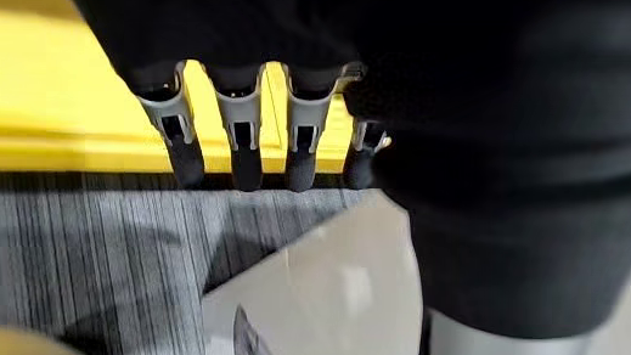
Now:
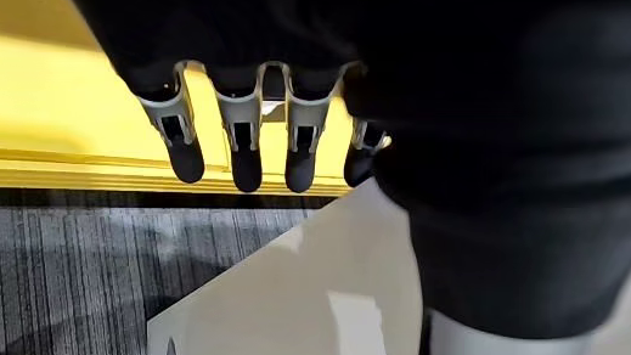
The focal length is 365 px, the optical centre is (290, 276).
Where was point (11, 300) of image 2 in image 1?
[79, 280]
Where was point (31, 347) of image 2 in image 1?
[99, 323]
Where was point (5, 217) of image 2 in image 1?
[67, 202]
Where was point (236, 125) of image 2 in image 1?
on the gripper
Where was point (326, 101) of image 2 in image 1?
on the gripper
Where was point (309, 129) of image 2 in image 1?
on the gripper
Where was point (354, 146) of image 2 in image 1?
on the gripper
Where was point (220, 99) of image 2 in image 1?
on the gripper
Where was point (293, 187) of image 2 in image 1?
on the gripper
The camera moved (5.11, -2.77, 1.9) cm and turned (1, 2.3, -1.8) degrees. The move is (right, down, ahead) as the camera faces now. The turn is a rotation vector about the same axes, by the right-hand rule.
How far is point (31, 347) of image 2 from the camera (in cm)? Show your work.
Same point in image 1: (99, 323)
Lens distortion: small
Without the rotation = (99, 323) rotated by (-1, -2.3, 1.8) degrees = (78, 324)
Shift in x = 78 − 31 = 47 px
Pixels from centre = 78 − 290 = -212 px
Depth = (focal length × move right − pixels from centre × move ahead) ÷ shift = (365 × 5.11 − (-212) × 1.9) ÷ 47 = (1865.15 − (-402.8)) ÷ 47 = 2267.95 ÷ 47 = 48.3 cm
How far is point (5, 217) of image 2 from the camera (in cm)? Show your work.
Same point in image 1: (67, 202)
Lens distortion: small
Without the rotation = (67, 202) rotated by (-1, -2.3, 1.8) degrees = (50, 199)
Shift in x = 50 − 5 = 45 px
Pixels from centre = 50 − 290 = -240 px
Depth = (focal length × move right − pixels from centre × move ahead) ÷ shift = (365 × 5.11 − (-240) × 1.9) ÷ 45 = (1865.15 − (-456)) ÷ 45 = 2321.15 ÷ 45 = 51.6 cm
